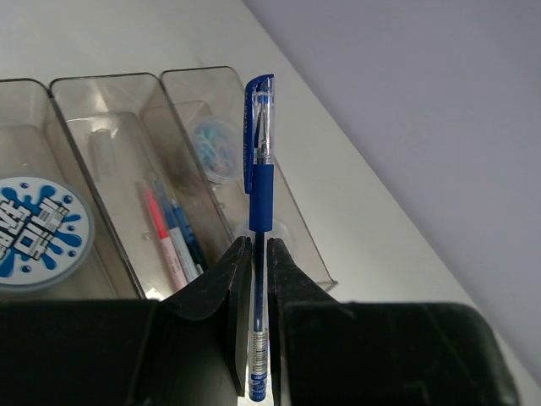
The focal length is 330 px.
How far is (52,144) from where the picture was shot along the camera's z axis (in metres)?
0.249

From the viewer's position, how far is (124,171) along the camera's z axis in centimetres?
28.2

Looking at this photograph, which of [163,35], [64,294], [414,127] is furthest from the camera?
[414,127]

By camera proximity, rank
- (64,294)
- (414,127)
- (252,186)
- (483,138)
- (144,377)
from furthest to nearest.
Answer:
(414,127) → (483,138) → (64,294) → (252,186) → (144,377)

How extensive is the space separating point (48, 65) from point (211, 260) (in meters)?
0.211

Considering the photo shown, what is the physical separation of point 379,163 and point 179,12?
348 millimetres

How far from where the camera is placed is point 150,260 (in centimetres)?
27.4

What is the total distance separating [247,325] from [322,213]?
1.044ft

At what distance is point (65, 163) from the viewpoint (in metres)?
0.246

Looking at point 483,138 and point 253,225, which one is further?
point 483,138

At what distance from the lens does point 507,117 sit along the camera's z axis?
386 mm

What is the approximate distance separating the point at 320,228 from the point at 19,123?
0.308 m

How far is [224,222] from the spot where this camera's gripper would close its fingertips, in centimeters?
12.0

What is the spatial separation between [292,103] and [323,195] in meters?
0.129

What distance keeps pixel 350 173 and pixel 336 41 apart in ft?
0.575

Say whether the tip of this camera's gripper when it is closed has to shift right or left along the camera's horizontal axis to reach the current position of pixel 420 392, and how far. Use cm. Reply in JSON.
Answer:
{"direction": "right", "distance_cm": 1.9}

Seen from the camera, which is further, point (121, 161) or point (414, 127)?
point (414, 127)

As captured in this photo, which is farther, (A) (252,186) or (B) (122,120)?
(B) (122,120)

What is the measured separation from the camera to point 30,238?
17.2 centimetres

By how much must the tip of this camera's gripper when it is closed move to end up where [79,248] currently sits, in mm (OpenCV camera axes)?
(-103, 6, 35)

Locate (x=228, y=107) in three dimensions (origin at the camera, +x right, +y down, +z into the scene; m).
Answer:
(-0.041, -0.091, 0.303)

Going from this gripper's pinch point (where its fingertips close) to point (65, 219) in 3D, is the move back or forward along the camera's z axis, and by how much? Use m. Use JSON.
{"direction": "forward", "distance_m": 0.034}

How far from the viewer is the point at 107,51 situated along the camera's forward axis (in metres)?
0.304

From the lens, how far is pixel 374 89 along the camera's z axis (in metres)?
0.444

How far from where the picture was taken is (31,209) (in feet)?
0.576

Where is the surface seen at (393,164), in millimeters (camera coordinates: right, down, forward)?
(186, -67, 509)

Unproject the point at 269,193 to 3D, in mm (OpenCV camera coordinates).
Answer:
(-2, -6, 140)
